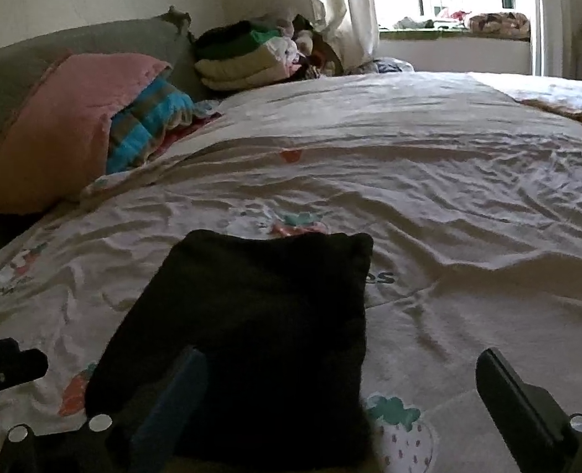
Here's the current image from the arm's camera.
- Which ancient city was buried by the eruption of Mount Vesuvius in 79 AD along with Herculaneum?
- Pompeii
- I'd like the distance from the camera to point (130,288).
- about 0.398 metres
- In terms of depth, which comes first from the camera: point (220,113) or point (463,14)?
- point (220,113)
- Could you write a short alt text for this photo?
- A dark piece of cloth lies on a bed with a rumpled, flower-patterned cover, seen between black gripper fingers.
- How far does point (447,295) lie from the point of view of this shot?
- about 0.273 metres
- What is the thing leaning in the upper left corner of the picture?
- It is a pinkish-red pillow or cushion.
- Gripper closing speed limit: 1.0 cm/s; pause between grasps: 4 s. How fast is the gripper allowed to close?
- 1.0 cm/s
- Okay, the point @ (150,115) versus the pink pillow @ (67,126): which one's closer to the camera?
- the pink pillow
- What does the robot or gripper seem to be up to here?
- Probably folding or handling dark cloth
